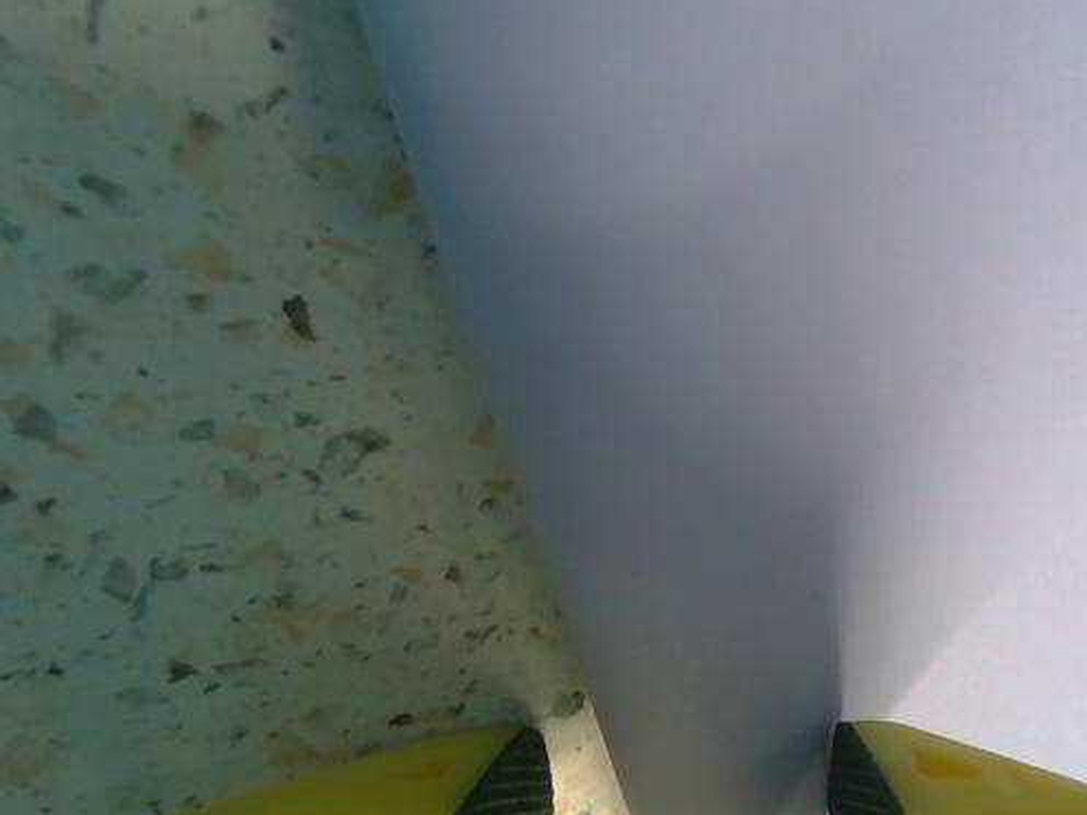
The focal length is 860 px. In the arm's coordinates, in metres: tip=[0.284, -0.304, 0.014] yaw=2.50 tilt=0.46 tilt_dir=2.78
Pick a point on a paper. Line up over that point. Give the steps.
Paper: pixel (820, 213)
Where the gripper would land: (667, 745)
Error right in the picture ~ 0.016 m
Error up in the picture ~ 0.058 m
Picture right, in the arm's axes = (cos(yaw), sin(yaw)) = (cos(2.50), sin(2.50)) = (-0.801, 0.598)
Picture up, in the arm's axes = (-sin(yaw), cos(yaw)) = (-0.598, -0.801)
Move = error right * picture right + error up * picture up = 0.016 * (-0.801, 0.598) + 0.058 * (-0.598, -0.801) = (-0.048, -0.037) m
Target = tip + move = (0.284, -0.304) + (-0.048, -0.037) = (0.236, -0.341) m
Length of the move = sqrt((-0.048)**2 + (-0.037)**2) = 0.061 m
Lined up before the move (within 0.02 m)? 0.061 >= 0.02, so no
